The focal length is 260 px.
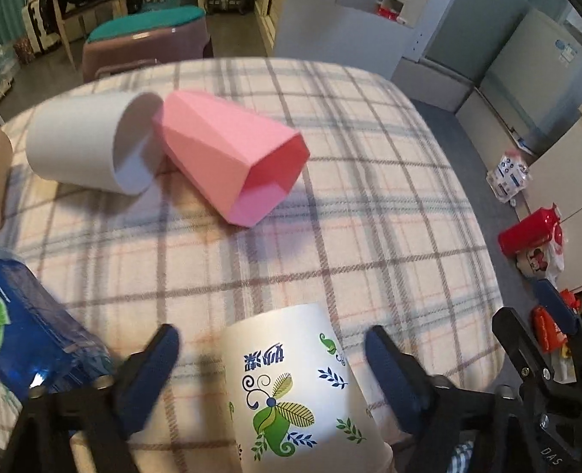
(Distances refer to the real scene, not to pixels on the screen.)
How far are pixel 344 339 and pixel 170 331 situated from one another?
104 millimetres

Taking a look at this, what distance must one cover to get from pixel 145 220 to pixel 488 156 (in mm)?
1679

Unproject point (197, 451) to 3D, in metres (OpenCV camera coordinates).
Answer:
(-0.051, 0.121, 0.105)

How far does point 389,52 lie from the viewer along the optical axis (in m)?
0.98

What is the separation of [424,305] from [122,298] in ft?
0.68

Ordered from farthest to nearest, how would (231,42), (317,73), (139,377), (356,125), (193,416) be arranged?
(231,42)
(317,73)
(356,125)
(193,416)
(139,377)

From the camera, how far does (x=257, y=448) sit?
7.2 cm

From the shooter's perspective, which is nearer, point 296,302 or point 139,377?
point 139,377

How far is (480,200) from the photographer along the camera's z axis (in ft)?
3.43

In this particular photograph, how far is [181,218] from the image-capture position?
165 mm

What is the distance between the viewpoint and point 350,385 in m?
0.09

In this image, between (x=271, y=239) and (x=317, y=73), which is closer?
(x=271, y=239)

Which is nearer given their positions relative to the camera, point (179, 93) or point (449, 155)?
point (179, 93)

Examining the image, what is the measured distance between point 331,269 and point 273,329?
0.08m

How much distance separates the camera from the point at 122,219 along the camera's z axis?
0.16m

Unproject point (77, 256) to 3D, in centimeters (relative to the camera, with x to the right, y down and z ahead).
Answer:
(-14.8, 1.1, 13.8)

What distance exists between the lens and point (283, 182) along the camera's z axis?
165mm

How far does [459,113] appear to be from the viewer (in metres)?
1.32

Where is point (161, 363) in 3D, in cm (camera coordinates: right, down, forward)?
(-4.8, 4.7, 8.2)

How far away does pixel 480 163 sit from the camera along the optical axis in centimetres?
119.4

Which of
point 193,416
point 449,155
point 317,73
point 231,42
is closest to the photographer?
point 193,416

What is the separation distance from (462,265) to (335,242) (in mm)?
122

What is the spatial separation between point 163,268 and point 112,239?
0.151 feet
